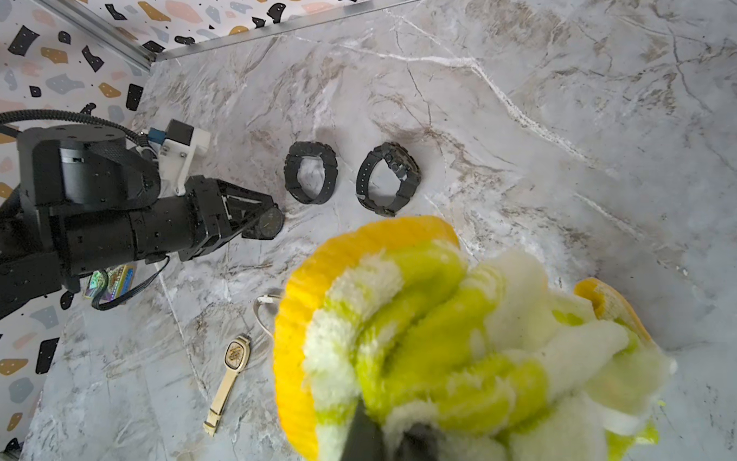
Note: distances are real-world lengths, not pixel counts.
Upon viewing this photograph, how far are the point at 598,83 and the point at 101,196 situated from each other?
489mm

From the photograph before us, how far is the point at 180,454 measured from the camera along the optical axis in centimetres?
50.7

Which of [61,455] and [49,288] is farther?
[61,455]

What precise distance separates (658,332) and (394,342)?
329 millimetres

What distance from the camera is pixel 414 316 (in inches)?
3.49

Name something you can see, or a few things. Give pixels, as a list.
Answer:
- fluffy yellow-green cloth (468, 363)

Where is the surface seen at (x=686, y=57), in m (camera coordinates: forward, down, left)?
(0.331, -0.161, -0.319)

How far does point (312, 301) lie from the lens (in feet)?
0.296

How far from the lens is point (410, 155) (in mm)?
449

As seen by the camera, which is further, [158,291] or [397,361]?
[158,291]

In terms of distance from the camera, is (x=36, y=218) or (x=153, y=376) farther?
(x=153, y=376)

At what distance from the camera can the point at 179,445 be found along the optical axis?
512mm

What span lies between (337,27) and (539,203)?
0.407m

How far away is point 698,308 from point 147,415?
2.151 ft

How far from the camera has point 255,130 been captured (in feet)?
1.932

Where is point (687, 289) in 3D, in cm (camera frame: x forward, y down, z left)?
(30.0, 4.6, -27.2)

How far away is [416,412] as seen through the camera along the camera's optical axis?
79mm

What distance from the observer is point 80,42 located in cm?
72.6
